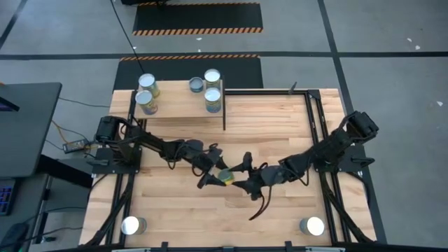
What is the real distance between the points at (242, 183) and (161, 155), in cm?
32.7
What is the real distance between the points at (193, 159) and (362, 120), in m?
0.587
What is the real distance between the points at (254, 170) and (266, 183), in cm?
6.3
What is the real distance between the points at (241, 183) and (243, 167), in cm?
8.9
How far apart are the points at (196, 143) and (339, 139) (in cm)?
46.6
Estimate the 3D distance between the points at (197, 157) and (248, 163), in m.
0.204
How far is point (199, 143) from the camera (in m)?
0.808
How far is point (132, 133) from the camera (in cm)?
70.4
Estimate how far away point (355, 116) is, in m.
0.694
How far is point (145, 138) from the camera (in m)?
0.733
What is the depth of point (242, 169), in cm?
80.7
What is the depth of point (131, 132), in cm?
70.5
